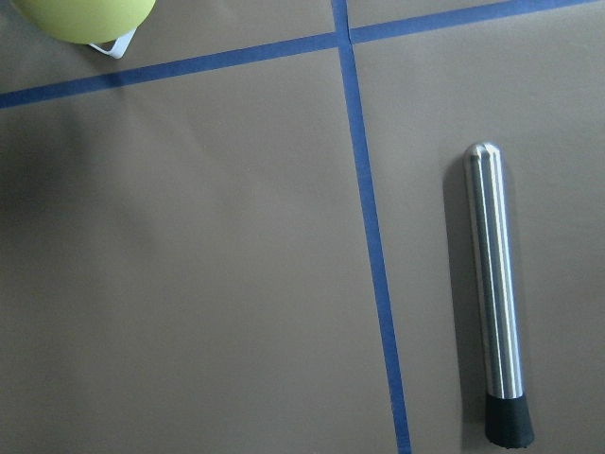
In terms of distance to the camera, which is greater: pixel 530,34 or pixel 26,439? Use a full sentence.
As for pixel 530,34 and pixel 26,439, the farther away is pixel 26,439.
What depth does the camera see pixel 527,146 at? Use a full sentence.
From the viewpoint of this photo, pixel 527,146 is 30.0 cm away.
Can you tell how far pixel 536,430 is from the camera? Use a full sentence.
Seen from the camera, pixel 536,430 lies at a depth of 32.6 cm.
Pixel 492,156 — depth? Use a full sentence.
The camera's distance to pixel 492,156 comes out to 28.4 cm.
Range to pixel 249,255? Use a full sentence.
From the viewpoint of this photo, pixel 249,255 is 31.6 cm away.
